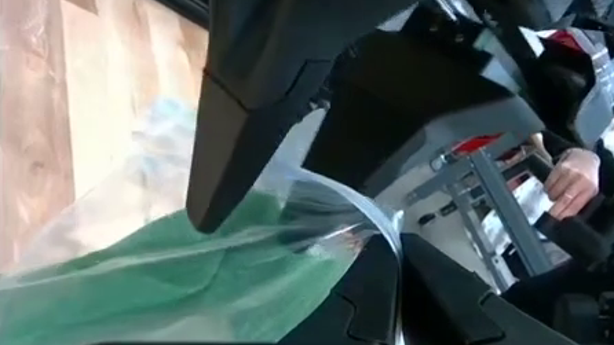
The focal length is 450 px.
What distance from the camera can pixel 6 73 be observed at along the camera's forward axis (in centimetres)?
32.3

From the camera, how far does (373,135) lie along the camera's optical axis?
127 mm

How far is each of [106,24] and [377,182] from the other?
0.404 metres

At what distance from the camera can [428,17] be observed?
13.0 cm

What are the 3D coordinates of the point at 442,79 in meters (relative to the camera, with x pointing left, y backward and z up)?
(-0.038, -0.122, 0.026)

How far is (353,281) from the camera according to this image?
0.075m

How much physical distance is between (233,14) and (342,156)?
0.172ft

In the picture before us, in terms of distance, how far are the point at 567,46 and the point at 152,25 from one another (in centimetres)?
46.0

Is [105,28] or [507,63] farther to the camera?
[105,28]

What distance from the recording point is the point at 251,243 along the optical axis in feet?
0.417

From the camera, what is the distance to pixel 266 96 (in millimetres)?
97

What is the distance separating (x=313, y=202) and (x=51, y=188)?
243 mm

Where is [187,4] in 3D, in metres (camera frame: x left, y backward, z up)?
(0.144, -0.559, 0.206)

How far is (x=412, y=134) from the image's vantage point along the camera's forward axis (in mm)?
120

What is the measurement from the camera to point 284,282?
121mm

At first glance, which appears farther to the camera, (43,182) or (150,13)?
(150,13)

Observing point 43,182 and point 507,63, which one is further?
point 43,182
